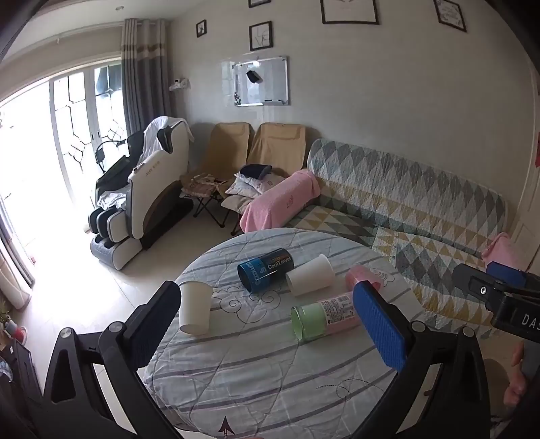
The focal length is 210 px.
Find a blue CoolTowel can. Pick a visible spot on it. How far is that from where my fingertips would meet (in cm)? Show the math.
Where the fingertips would meet: pixel (264, 276), depth ≈ 13.1 cm
Blue CoolTowel can: pixel (265, 273), depth ≈ 40.6 cm
Ahead = object depth - fingertip depth = 40.6 - 13.1 = 27.5 cm
Right of the fingertips ≈ 0.0 cm
Down from the fingertips ≈ 6.6 cm
Total distance = sqrt(ahead^2 + right^2 + down^2) = sqrt(27.5^2 + 0.0^2 + 6.6^2) = 28.3 cm
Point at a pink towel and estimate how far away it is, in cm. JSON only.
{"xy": [280, 202], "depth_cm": 112.5}
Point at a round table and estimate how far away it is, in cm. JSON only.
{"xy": [257, 378], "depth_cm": 26.4}
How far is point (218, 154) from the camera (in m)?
2.03
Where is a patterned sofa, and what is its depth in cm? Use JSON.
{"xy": [422, 215], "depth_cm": 104.5}
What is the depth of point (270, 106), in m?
1.60
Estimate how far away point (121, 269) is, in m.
1.42
